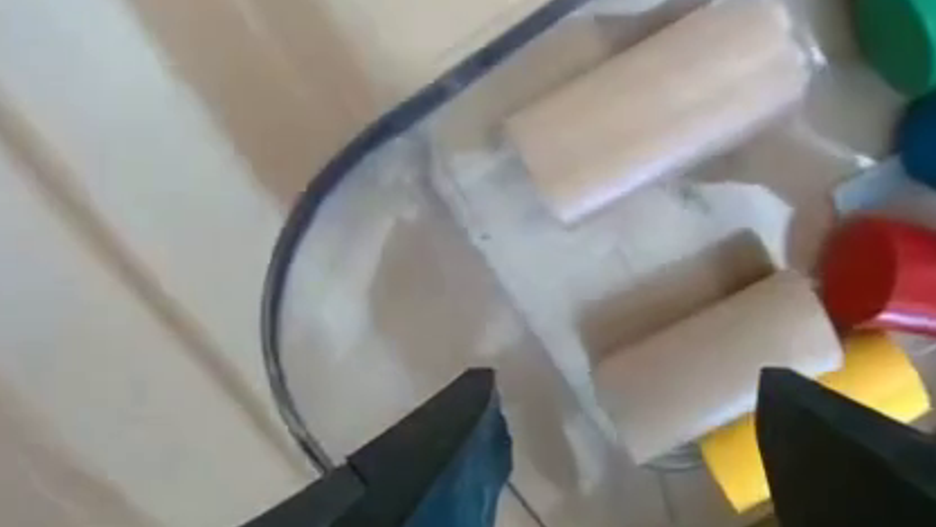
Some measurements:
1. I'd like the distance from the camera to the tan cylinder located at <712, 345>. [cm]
Depth: 19.9 centimetres.
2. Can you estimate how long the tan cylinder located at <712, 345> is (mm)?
It's about 64 millimetres long.
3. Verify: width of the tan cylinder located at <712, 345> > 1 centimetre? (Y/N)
Y
